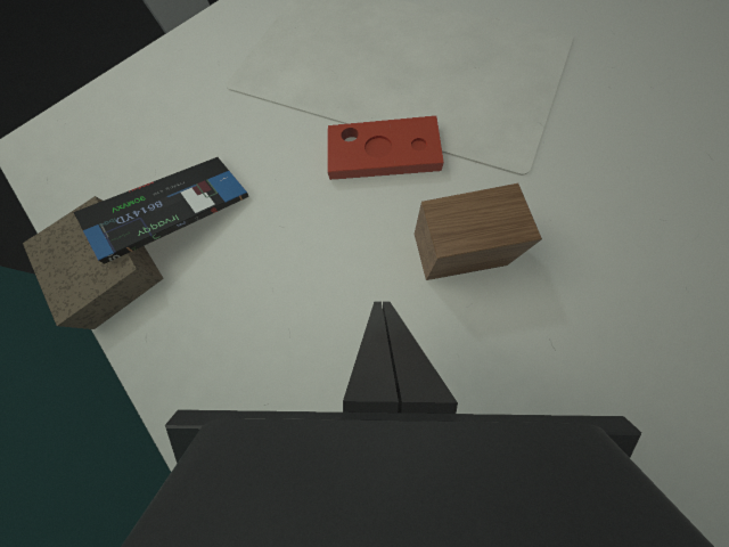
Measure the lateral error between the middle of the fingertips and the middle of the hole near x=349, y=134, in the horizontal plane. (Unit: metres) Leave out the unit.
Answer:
0.20
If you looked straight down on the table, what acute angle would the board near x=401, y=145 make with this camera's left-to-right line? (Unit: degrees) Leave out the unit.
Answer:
2
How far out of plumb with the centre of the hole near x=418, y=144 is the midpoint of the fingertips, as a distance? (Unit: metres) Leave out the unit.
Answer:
0.18
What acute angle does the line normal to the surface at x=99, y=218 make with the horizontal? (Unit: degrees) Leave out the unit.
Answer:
75
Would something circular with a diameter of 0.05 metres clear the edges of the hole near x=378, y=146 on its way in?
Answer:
no
